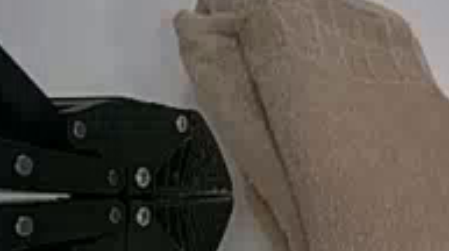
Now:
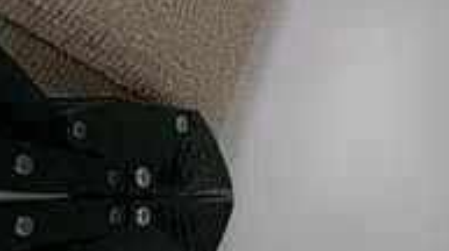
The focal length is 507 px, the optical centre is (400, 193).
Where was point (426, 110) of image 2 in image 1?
out of view
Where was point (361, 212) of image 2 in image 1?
out of view
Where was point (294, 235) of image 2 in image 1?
out of view
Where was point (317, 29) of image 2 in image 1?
out of view
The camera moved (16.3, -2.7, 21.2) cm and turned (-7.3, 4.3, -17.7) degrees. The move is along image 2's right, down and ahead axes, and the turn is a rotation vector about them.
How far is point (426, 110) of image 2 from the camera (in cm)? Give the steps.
Match in image 1: out of view, so can't triangulate
Estimated depth ≈ 35.2 cm
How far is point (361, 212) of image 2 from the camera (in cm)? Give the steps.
Match in image 1: out of view, so can't triangulate
Estimated depth ≈ 28.9 cm
